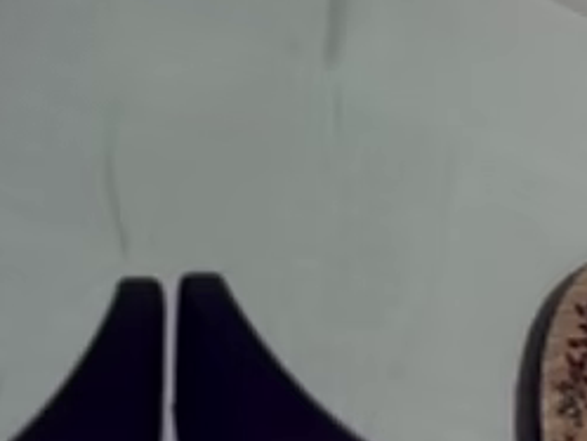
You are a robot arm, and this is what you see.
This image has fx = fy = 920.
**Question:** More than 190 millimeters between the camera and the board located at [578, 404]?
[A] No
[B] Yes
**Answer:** [B]

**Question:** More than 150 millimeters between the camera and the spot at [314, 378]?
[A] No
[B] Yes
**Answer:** [B]

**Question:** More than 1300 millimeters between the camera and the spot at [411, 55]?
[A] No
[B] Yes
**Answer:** [A]

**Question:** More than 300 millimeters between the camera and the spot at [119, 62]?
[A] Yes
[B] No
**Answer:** [A]

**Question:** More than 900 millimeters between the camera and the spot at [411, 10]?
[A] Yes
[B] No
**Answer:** [B]

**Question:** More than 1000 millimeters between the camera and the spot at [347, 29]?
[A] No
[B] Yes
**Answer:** [A]

